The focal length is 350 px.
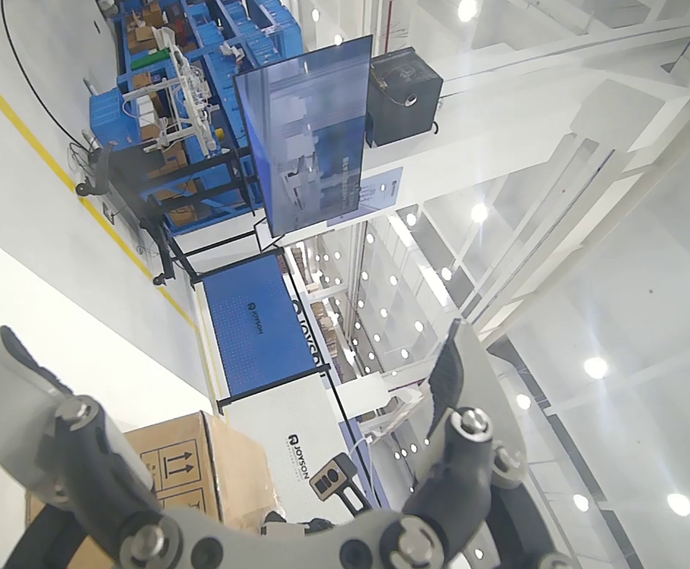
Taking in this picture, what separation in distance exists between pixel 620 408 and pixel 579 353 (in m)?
0.815

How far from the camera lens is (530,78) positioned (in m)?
3.826

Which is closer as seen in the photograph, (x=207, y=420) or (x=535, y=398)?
(x=207, y=420)

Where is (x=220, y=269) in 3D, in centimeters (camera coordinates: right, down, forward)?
(-144.9, -18.3, 396.1)

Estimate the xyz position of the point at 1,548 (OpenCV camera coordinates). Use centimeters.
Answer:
(-24.7, 19.3, 18.8)

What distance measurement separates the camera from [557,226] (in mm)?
4718

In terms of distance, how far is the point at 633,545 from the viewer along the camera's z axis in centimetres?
454.6

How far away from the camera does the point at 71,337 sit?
0.364 m

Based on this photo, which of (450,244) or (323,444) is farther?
(450,244)

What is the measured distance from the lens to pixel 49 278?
1298 mm

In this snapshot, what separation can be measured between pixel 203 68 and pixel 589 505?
725.7cm

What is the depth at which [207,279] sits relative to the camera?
3.933 metres

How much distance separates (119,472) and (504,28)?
211.11 inches

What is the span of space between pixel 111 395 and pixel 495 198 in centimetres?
543.6

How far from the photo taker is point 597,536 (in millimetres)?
4820

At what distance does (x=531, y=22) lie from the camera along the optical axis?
4.038 m

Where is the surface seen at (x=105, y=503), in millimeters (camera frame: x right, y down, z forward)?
(-44, 41, 55)

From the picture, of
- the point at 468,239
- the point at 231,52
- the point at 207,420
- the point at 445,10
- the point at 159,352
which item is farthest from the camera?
the point at 468,239

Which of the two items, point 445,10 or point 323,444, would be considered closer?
point 323,444

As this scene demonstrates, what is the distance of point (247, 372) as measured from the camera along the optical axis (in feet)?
10.989

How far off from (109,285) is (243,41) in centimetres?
310.5

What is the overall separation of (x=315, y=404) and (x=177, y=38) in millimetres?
4404

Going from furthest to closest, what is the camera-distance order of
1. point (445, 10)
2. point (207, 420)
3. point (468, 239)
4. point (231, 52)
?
point (468, 239) > point (445, 10) > point (231, 52) > point (207, 420)
